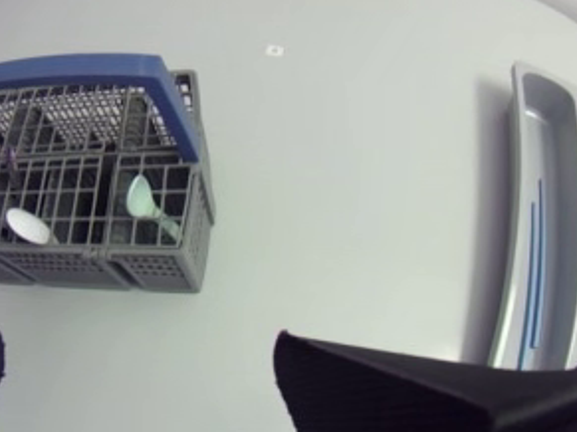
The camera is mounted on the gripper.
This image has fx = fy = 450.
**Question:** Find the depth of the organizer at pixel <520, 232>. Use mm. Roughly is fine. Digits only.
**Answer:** 370

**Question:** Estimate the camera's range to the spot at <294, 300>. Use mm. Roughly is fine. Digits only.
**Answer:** 386

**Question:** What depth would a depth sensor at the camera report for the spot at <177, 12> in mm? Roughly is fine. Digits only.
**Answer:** 521

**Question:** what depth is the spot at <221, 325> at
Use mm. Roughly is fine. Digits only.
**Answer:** 373

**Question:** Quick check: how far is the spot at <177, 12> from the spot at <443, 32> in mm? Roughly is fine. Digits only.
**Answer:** 342

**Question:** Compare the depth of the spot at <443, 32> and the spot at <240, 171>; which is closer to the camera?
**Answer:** spot at <240, 171>

